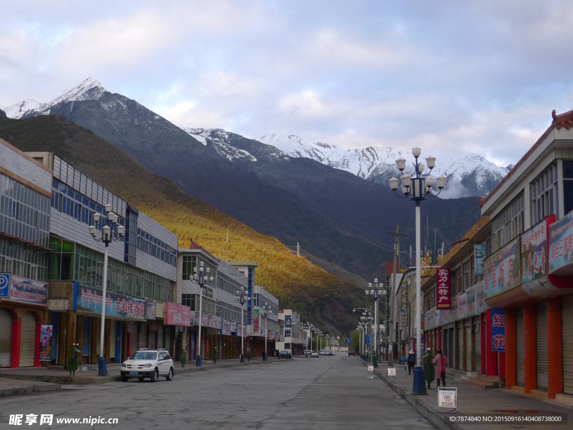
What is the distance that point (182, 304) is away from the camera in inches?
2785

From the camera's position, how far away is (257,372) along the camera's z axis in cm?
5228

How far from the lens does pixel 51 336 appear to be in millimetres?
43781

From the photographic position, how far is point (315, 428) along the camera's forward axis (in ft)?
51.4

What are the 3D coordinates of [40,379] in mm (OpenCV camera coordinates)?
(-10895, 7259, 31172)

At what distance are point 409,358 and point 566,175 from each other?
23717 millimetres

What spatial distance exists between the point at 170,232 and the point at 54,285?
29.5 metres

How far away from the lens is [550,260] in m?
20.0

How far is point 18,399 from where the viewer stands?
22.2 metres

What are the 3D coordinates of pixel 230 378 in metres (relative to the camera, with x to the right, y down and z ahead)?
(-3.22, 9.37, 40.38)

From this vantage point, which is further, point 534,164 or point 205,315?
point 205,315

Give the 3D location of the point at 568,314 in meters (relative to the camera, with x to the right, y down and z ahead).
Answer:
(8.73, 3.08, 21.86)

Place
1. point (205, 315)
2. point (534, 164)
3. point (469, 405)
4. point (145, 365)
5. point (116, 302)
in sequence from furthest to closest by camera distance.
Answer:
point (205, 315), point (116, 302), point (145, 365), point (534, 164), point (469, 405)

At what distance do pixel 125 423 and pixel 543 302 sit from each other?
1582cm

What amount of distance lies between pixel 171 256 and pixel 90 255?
23.8m

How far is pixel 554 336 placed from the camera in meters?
22.7

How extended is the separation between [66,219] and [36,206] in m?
4.16

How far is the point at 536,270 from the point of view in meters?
21.5

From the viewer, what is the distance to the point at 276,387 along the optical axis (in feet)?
107

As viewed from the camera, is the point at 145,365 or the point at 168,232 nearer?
the point at 145,365

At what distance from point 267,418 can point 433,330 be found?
45023mm

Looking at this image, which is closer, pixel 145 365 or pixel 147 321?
pixel 145 365

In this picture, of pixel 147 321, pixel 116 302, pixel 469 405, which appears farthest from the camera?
pixel 147 321
